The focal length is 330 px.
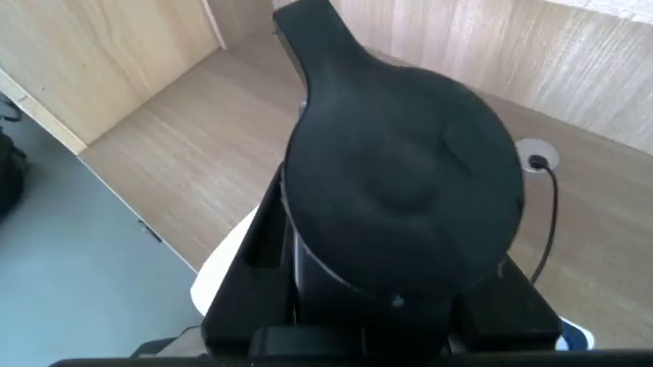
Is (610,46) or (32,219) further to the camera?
(32,219)

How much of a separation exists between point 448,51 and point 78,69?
0.560 metres

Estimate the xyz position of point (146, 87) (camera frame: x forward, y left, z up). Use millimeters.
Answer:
(575, 307, 163)

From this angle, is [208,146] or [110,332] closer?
[208,146]

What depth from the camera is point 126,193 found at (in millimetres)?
494

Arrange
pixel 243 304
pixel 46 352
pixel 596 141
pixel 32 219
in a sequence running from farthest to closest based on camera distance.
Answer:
pixel 32 219
pixel 46 352
pixel 596 141
pixel 243 304

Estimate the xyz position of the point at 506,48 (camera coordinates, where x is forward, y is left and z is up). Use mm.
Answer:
(461, -254, 185)

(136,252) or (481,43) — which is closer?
(481,43)

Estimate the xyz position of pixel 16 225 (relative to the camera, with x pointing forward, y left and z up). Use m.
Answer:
(1.366, 1.265, -0.185)

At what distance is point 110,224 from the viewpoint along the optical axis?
133.7 cm

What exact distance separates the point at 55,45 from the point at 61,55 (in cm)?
1.5

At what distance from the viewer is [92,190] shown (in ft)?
4.733

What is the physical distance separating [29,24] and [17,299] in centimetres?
123.0

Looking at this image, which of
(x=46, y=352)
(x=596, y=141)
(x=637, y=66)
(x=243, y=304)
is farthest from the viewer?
(x=46, y=352)

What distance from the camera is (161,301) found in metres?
1.143

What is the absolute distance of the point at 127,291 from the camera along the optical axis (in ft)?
3.851

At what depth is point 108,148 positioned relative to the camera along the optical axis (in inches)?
21.70

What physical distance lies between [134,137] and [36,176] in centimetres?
136.6

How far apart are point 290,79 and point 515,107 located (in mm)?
374

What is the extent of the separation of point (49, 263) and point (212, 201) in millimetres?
1223

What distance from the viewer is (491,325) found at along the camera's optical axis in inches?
2.72

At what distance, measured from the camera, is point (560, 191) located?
16.49 inches

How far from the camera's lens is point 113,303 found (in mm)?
1154
